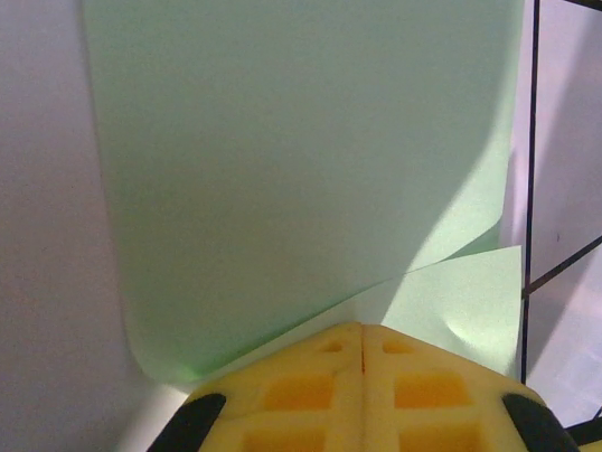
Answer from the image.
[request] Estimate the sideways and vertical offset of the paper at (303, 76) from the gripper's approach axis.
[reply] left by 0.010 m, then up by 0.054 m
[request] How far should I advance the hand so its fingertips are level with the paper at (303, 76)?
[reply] ~0.011 m
